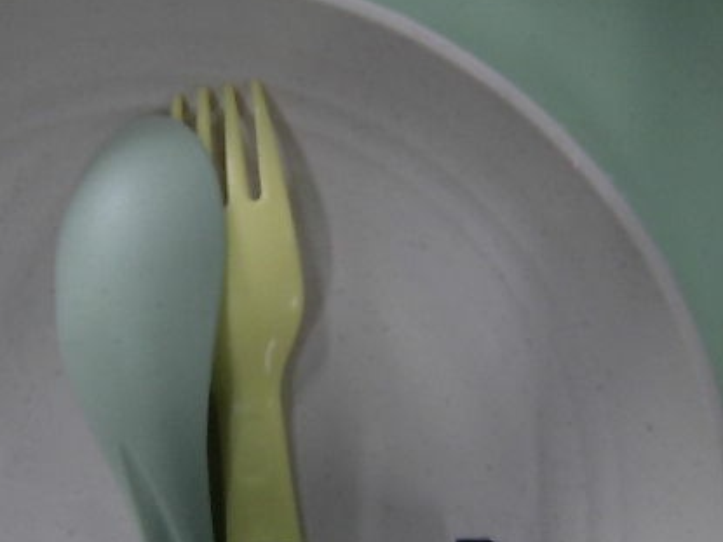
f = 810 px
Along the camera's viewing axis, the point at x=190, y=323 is 15.0 cm out.
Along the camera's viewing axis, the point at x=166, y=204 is 15.0 cm out.
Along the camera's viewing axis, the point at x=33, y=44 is 14.5 cm out.
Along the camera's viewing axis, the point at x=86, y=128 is 15.6 cm out.
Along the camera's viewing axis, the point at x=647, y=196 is 17.1 cm out.
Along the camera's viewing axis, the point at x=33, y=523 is 16.0 cm out.
